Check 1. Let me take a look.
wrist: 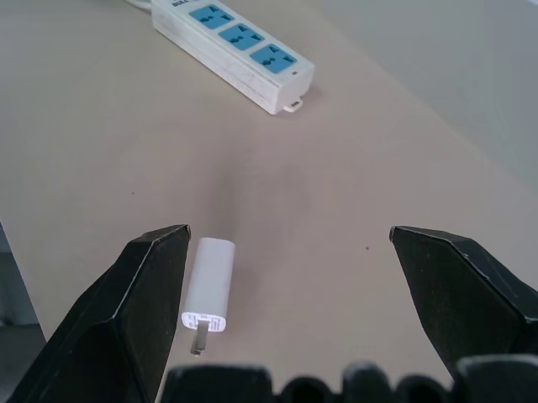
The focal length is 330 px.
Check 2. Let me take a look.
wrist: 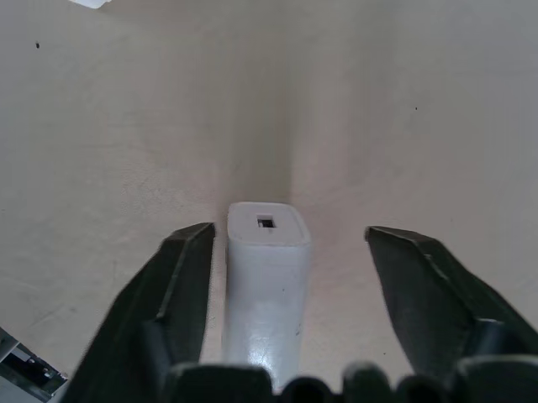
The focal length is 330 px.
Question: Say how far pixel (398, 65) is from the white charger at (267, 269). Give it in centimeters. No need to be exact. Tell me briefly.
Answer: Roughly 8 cm in a straight line.

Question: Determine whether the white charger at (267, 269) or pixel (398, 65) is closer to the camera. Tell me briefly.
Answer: The white charger at (267, 269) is closer to the camera.

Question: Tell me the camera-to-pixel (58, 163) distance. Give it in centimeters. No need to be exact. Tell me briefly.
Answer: It's 11 cm away.

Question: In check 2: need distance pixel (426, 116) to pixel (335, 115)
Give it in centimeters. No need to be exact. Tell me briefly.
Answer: 3 cm

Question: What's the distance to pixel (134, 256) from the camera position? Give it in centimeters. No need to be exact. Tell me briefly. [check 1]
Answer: Roughly 7 cm from the viewpoint.

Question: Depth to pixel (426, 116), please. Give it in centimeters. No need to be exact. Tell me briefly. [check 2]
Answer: It's 12 cm away.

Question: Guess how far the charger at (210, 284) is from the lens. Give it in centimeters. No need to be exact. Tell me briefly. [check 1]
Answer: 18 cm, roughly.

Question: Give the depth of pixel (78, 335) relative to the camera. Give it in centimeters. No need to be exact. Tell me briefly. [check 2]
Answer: Approximately 13 cm.

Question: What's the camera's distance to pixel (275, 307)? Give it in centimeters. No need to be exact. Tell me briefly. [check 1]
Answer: Maybe 21 cm.

